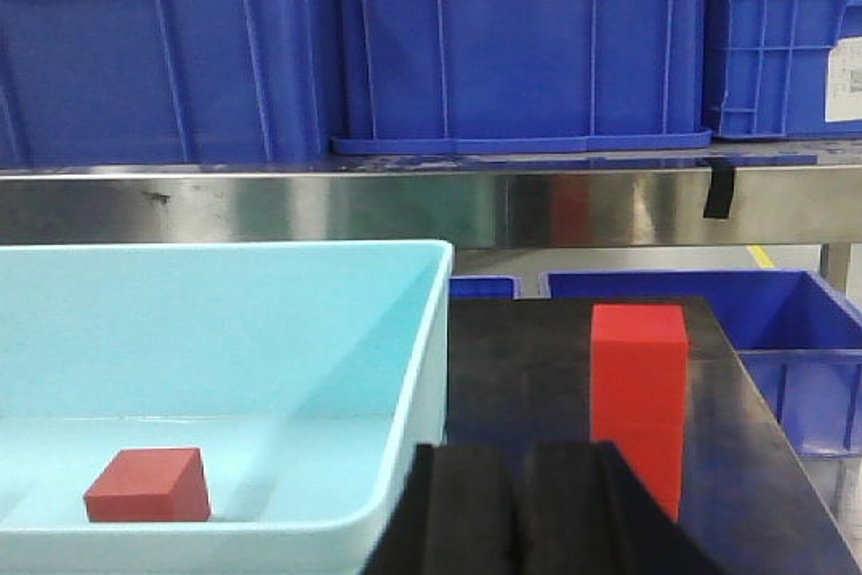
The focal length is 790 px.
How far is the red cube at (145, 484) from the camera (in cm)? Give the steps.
Real span ≈ 4.4 cm
Endpoints: (92, 484), (205, 484)
Span in pixels = 205 - 92 = 113 px
Depth = focal length * real span / span in pixels = 790 * 4.4 / 113 = 30.8 cm
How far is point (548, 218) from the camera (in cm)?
57.8
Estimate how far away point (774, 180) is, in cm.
56.9
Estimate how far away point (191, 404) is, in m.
0.44
